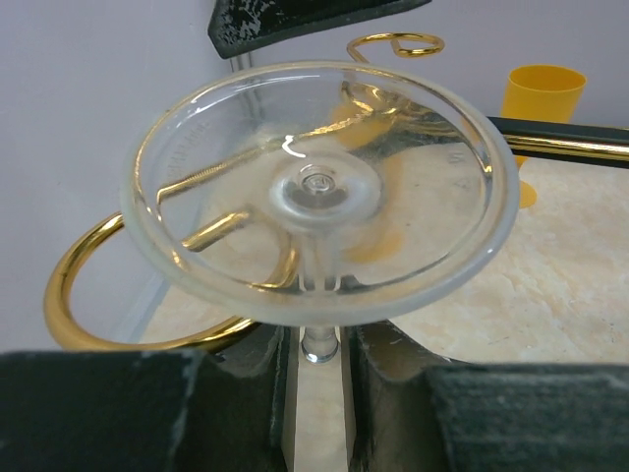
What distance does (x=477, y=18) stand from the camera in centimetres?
56.7

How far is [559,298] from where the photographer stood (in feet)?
1.352

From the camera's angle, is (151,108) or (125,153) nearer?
(125,153)

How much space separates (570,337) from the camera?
378 mm

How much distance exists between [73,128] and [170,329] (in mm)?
221

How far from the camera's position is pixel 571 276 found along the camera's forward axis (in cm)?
43.3

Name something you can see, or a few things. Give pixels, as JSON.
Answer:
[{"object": "clear wine glass", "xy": [319, 187]}]

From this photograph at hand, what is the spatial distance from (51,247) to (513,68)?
66.7 centimetres

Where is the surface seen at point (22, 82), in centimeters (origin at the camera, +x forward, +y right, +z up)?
(29.7, -23.3, 12.1)

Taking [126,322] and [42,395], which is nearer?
[42,395]

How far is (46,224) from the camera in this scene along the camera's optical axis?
32.6cm

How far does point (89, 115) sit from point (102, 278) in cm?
16.2

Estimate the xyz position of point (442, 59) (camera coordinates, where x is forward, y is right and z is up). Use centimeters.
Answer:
(61.4, 19.8, 28.5)

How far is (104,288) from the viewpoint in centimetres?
39.5

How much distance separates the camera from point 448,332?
1.282 feet

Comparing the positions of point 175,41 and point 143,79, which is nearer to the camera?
point 143,79

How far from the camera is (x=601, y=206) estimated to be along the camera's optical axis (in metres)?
0.518

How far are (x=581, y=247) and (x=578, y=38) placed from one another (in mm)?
328
